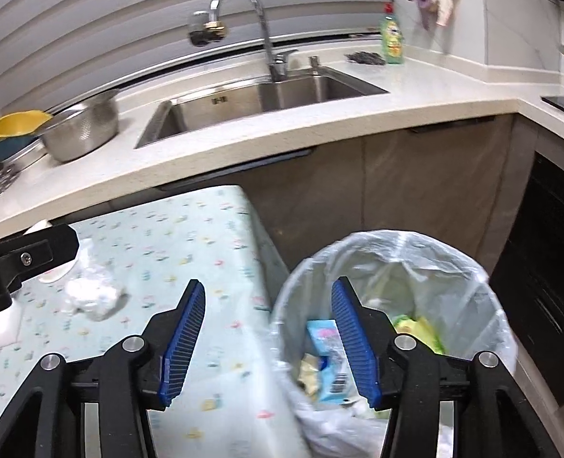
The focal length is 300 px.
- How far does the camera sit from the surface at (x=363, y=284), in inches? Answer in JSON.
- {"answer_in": 15.0}
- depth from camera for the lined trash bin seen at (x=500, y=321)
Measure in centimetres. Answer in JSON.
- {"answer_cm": 23.1}
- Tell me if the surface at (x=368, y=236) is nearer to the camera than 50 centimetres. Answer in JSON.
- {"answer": true}
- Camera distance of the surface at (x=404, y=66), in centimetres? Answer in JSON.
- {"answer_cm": 81.8}
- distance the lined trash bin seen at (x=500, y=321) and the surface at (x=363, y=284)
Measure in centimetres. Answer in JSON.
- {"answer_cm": 18.9}
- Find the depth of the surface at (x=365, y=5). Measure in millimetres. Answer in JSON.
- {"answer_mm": 871}
